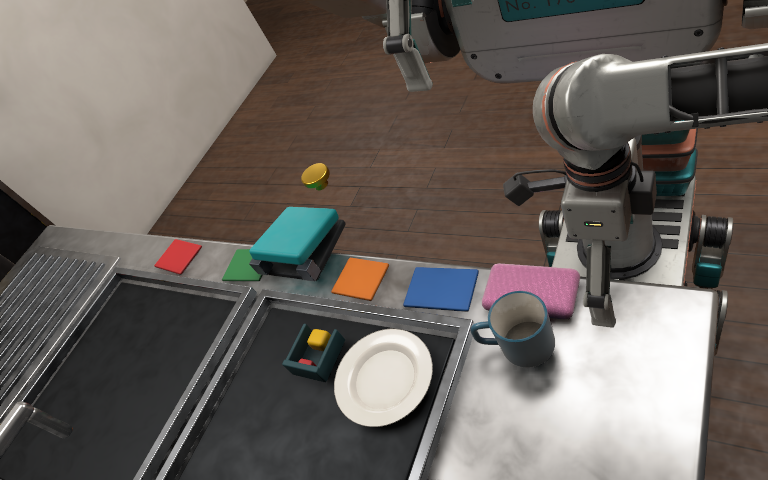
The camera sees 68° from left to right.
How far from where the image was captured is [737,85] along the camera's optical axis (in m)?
0.477

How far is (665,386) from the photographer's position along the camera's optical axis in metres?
0.808

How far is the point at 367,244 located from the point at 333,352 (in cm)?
154.2

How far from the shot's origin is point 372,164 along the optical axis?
2918mm

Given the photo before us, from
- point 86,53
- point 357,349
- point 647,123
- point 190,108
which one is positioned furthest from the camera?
point 190,108

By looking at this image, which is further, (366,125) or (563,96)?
(366,125)

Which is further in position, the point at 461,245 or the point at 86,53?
the point at 86,53

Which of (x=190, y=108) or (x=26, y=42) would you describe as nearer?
(x=26, y=42)

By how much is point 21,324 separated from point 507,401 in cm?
130.5

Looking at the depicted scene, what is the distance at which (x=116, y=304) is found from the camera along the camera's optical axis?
4.612ft

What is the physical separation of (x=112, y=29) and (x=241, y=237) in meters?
1.323

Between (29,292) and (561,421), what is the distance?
4.731ft

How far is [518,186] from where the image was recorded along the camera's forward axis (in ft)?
2.008

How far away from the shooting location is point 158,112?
3320 mm

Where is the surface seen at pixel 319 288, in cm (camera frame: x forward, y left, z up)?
(118.4, 13.4, -10.1)

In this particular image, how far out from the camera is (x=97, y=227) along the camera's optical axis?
3.045 meters

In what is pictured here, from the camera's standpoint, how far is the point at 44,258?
1.672 m

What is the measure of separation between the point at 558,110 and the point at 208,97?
346.4 cm

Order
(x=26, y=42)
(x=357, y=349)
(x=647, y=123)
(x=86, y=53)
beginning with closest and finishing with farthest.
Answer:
(x=647, y=123) < (x=357, y=349) < (x=26, y=42) < (x=86, y=53)

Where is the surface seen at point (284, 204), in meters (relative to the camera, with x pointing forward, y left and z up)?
(2.988, 0.522, 0.186)

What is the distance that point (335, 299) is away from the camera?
111.6 centimetres

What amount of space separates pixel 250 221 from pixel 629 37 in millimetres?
2403

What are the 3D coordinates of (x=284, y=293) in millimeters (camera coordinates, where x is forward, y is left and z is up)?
(1178, 206, -111)
